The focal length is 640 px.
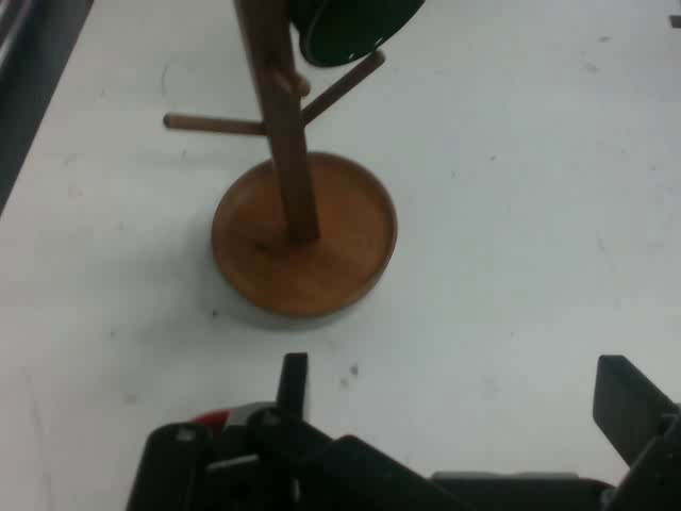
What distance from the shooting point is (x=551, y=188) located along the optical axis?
0.55m

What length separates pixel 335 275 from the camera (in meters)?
0.51

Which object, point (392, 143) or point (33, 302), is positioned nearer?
point (33, 302)

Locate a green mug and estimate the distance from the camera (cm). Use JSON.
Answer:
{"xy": [351, 26], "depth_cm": 36.9}

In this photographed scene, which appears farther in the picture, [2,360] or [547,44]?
[547,44]

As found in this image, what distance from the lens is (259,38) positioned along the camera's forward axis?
33.3 cm

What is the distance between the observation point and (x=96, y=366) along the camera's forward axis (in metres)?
0.49

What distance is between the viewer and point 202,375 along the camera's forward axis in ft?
1.59

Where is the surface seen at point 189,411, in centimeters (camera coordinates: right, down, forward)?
(-11.0, 11.4, 47.1)

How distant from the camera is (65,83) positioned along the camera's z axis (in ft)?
2.09

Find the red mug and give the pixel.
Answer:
(218,418)

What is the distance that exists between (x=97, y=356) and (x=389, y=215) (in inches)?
10.07

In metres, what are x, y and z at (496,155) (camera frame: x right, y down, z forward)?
(0.137, -0.088, 0.572)

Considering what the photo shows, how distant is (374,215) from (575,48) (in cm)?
27.8

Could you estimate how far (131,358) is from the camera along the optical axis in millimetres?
493

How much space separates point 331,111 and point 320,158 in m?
0.07

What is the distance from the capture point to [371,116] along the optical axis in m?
0.60

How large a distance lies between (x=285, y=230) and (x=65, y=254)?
0.19 metres

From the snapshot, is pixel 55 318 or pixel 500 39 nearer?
pixel 55 318
